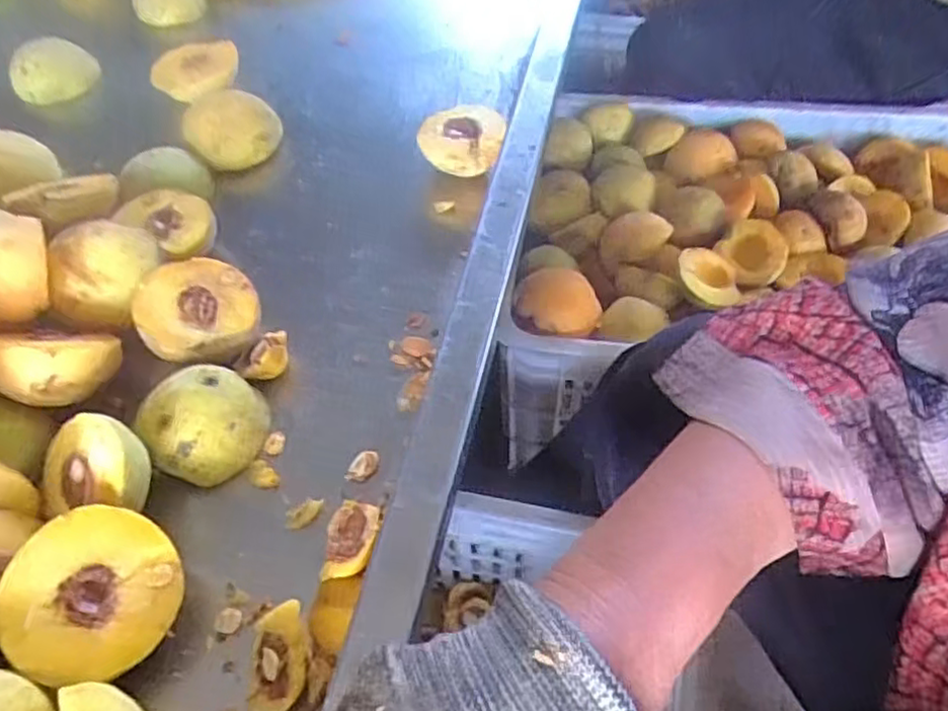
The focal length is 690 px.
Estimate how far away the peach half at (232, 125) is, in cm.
53.0
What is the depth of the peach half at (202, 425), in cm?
38.0
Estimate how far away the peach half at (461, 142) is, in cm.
50.0
